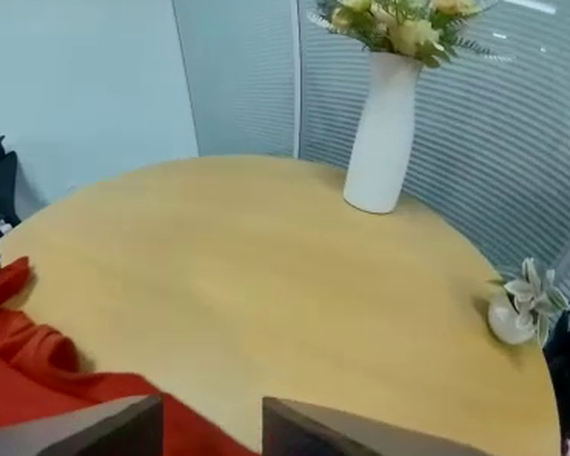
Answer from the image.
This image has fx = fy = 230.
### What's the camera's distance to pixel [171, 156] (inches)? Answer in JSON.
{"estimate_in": 71.6}

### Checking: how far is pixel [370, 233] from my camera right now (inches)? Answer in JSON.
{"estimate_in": 13.9}

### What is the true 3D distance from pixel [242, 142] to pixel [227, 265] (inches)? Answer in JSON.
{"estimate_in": 52.9}

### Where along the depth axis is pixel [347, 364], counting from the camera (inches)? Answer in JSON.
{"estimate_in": 7.1}

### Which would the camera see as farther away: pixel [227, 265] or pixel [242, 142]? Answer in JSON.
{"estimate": "pixel [242, 142]"}

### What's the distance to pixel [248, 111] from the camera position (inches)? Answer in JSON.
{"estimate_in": 51.7}

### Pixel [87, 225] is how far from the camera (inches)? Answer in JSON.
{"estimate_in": 12.8}

